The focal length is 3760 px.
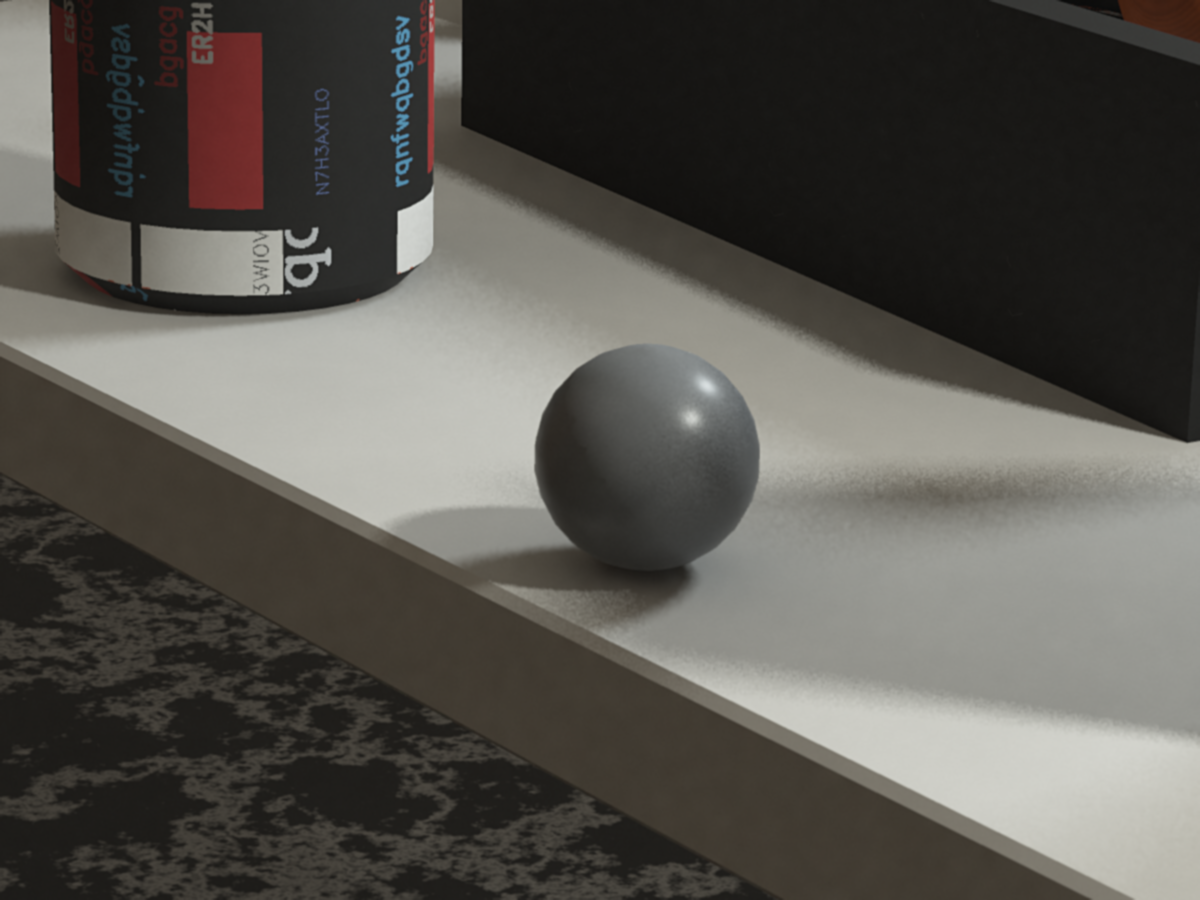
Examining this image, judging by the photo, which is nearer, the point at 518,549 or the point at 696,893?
the point at 518,549

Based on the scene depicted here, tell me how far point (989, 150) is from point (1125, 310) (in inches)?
2.08

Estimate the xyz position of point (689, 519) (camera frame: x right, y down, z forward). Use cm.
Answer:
(1.5, 1.2, 64.6)

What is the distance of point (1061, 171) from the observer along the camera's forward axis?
0.76 meters

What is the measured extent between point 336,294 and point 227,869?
158.6cm

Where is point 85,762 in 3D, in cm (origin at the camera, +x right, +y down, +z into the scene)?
(-34.5, 20.9, 252.0)

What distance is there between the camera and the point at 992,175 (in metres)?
0.78

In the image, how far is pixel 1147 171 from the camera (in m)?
0.74

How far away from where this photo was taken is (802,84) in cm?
84.1

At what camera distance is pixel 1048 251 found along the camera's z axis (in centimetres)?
77.1

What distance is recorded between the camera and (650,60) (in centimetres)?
89.7

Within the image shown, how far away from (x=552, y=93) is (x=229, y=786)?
159.4cm

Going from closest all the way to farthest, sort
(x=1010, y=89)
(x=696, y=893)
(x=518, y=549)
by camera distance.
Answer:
1. (x=518, y=549)
2. (x=1010, y=89)
3. (x=696, y=893)

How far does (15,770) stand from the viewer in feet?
8.22

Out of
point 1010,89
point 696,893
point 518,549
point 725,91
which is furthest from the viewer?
point 696,893

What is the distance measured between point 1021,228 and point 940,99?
37mm

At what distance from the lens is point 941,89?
2.610 ft

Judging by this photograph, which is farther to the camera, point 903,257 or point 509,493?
point 903,257

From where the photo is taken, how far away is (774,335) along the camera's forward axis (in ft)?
2.65

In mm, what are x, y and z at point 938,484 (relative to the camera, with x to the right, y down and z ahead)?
(64, 7, 713)

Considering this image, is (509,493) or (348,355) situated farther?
(348,355)

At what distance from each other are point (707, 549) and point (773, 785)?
0.07 metres

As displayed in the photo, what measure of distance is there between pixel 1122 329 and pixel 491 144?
0.842 ft
